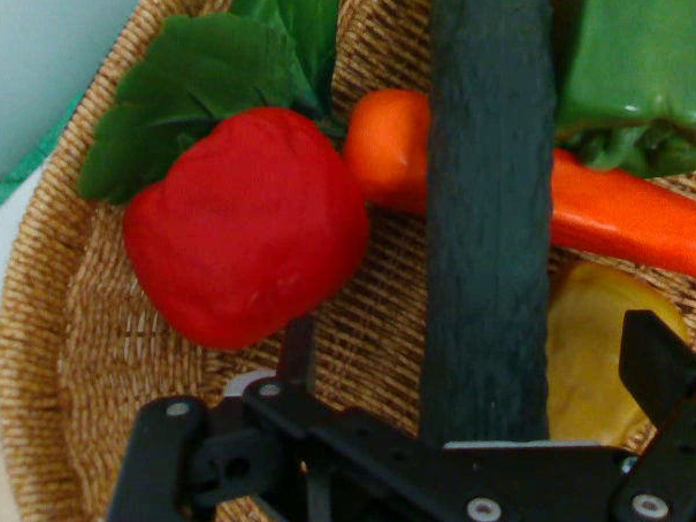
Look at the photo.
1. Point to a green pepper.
(x=644, y=60)
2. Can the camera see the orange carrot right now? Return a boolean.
true
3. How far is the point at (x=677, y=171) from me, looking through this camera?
10.0 inches
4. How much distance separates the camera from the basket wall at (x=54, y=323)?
8.6 inches
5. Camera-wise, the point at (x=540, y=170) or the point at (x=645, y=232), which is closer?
the point at (x=540, y=170)
